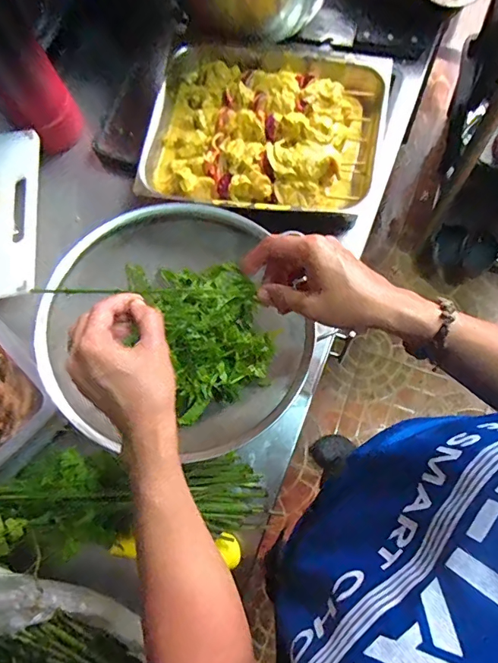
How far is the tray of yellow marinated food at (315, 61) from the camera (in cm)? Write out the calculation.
Edges: (146, 131), (387, 129)
Actual span ≈ 29.1 cm
Span in the image = sqrt((387 - 146)^2 + (131 - 129)^2) = 241 px
Focal length ≈ 440 px
Depth = focal length * actual span / span in the image = 440 * 29.1 / 241 = 53.1 cm
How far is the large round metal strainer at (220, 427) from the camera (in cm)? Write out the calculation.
Edges: (34, 332), (317, 332)
Actual span ≈ 30.0 cm
Span in the image = 317 - 34 = 283 px
Depth = focal length * actual span / span in the image = 440 * 30.0 / 283 = 46.6 cm
